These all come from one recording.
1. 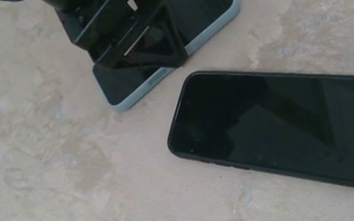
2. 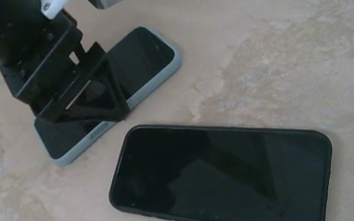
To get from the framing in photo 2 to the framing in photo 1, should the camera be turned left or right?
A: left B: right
A
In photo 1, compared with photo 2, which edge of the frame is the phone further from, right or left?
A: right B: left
B
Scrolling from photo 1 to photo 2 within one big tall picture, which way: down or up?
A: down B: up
B
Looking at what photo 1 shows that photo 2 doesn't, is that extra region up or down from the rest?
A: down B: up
A
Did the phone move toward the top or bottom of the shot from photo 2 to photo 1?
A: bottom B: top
B
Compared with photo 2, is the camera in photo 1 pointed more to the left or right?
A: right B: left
B
